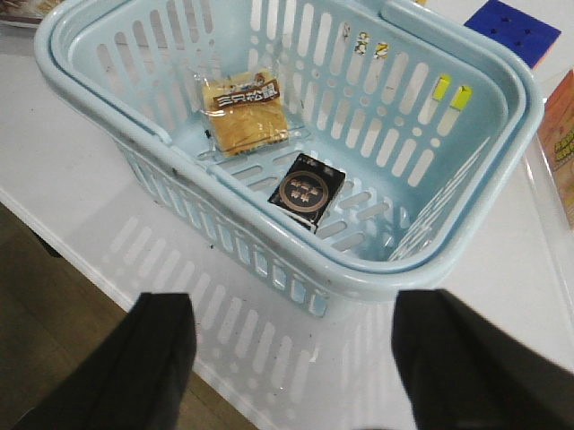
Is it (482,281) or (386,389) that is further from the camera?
(482,281)

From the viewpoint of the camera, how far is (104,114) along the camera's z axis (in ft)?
0.892

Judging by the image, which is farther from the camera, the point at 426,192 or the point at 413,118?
the point at 426,192

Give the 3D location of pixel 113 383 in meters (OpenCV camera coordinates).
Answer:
(-0.030, 0.032, 0.079)

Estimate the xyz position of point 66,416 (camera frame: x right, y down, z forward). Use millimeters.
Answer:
(-35, 34, 72)

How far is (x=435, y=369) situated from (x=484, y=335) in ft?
0.041

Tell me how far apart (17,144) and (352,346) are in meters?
0.404

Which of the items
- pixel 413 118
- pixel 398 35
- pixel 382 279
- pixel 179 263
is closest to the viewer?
pixel 382 279

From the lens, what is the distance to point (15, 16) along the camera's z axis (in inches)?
21.44

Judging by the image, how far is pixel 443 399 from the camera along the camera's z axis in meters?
0.078

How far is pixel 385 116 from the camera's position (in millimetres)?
413

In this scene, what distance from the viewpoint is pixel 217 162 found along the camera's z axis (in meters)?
0.477

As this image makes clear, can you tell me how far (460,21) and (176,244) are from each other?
510mm

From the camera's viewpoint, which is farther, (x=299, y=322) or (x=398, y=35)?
(x=299, y=322)

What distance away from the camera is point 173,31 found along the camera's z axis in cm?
39.7

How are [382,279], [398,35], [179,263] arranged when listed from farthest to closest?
[179,263]
[398,35]
[382,279]

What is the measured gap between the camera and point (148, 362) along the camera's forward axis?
0.275ft

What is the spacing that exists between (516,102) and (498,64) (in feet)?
0.113

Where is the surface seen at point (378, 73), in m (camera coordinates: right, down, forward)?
(0.082, -0.114, 0.385)

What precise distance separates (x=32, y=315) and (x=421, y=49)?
4.015ft

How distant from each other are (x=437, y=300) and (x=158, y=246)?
1.183 ft

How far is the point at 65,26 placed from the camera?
310 millimetres

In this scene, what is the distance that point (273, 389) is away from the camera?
370 millimetres
